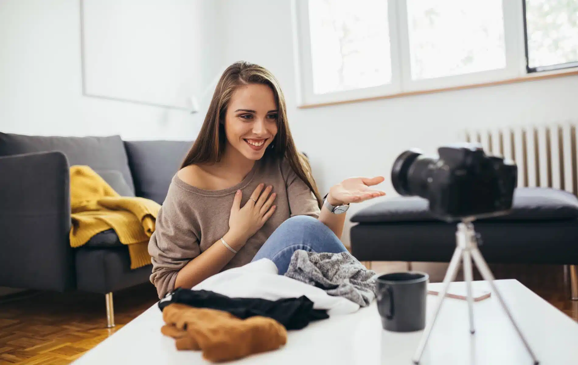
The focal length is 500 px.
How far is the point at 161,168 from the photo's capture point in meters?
2.86

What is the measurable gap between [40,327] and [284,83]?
8.17ft

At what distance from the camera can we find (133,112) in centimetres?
319

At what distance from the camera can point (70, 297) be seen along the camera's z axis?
2.52 m

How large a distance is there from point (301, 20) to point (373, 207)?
2.04 meters

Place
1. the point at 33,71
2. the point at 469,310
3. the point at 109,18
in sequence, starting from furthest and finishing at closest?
the point at 109,18, the point at 33,71, the point at 469,310

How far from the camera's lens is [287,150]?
4.48 feet

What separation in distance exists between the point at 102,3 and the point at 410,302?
2.91 meters

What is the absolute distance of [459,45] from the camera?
3342mm

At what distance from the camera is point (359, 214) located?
2.32 metres

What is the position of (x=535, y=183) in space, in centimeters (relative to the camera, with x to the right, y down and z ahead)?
(145, 1, 294)

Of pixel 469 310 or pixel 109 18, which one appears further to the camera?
pixel 109 18

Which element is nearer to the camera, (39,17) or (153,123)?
(39,17)

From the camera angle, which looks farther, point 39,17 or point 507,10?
point 507,10

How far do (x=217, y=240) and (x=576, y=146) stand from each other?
2450mm

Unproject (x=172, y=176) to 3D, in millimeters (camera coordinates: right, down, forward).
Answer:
(-685, -33, 2930)

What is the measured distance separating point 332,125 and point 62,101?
5.98ft

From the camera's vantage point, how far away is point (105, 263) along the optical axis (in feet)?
6.28

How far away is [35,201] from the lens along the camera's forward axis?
76.8 inches

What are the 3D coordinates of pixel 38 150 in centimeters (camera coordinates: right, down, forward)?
(-110, -14, 220)

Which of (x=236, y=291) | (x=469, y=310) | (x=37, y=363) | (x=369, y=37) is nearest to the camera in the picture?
(x=469, y=310)

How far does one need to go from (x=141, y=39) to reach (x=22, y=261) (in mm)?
1803

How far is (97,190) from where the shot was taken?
223 centimetres
